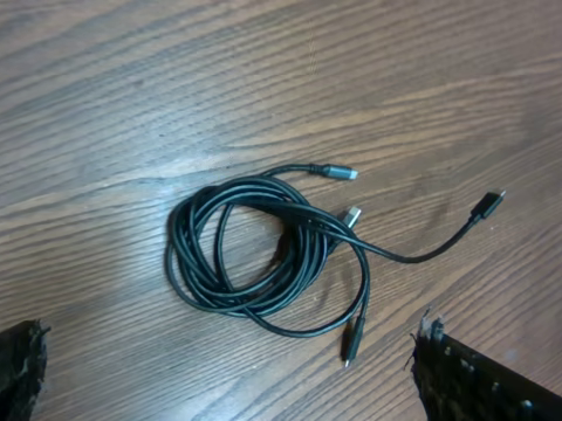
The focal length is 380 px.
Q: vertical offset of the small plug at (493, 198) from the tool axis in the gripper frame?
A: Down: 48 millimetres
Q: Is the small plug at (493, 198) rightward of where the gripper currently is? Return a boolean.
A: True
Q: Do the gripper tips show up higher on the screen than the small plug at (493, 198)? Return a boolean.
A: False
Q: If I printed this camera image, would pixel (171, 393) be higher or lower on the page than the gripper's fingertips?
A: Lower
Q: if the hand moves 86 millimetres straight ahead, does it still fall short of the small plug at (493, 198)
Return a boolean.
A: True
